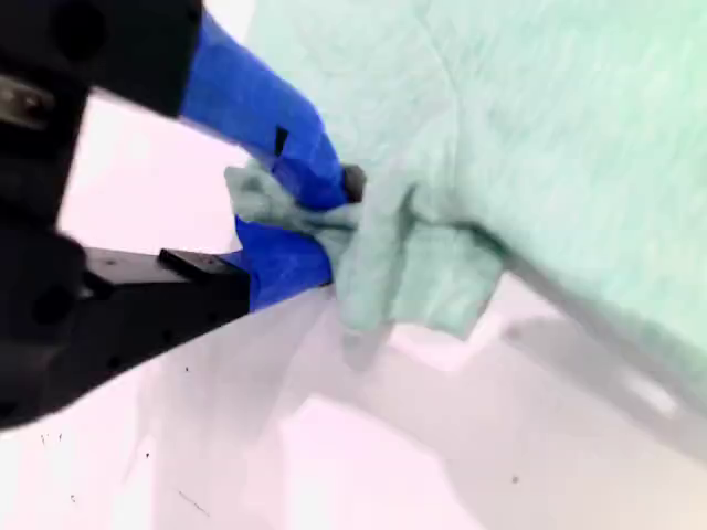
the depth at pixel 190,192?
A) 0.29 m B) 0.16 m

B

